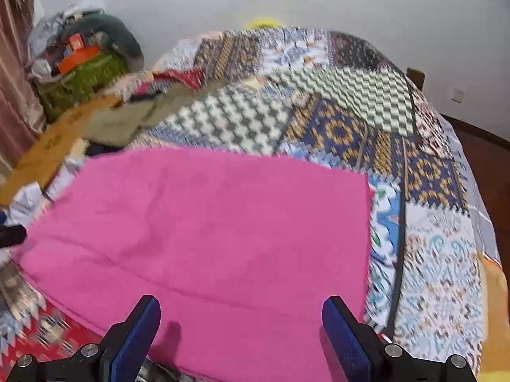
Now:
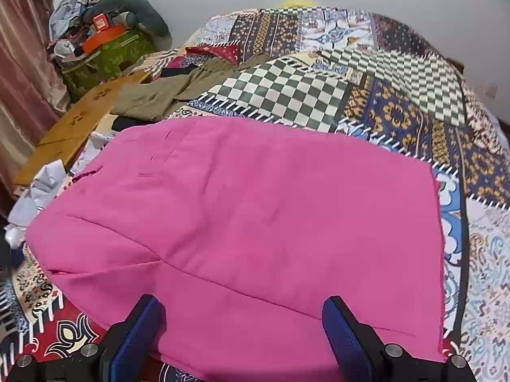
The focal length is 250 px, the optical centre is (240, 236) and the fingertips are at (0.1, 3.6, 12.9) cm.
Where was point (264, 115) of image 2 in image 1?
[214, 141]
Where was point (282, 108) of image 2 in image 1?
[229, 133]
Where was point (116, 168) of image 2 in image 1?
[86, 195]
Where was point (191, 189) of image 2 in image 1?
[150, 212]
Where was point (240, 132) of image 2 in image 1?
[190, 159]
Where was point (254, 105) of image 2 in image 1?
[205, 132]
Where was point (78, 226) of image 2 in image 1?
[55, 245]
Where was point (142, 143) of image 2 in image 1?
[107, 172]
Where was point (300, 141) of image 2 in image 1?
[241, 164]
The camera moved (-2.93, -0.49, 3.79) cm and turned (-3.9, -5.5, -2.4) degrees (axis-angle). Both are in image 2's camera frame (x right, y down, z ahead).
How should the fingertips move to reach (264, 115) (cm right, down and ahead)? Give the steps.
Same point in image 1: (214, 141)
Lens distortion: too large to triangulate
Estimated depth ≈ 28.0 cm
Right of the camera ≈ 3.0 cm
Down from the camera ≈ -14.9 cm
From the fingertips = (right, down, depth) − fingertips = (3.0, -14.9, 28.0) − (0.1, 3.6, 12.9) = (2.9, -18.5, 15.1) cm
Would the fingertips close on that exact spot? no
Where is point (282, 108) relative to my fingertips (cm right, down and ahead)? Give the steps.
Same point in image 1: (229, 133)
Lens distortion: too large to triangulate
Estimated depth ≈ 27.5 cm
Right of the camera ≈ 5.2 cm
Down from the camera ≈ -15.9 cm
From the fingertips = (right, down, depth) − fingertips = (5.2, -15.9, 27.5) − (0.1, 3.6, 12.9) = (5.1, -19.5, 14.6) cm
Would the fingertips close on that exact spot? no
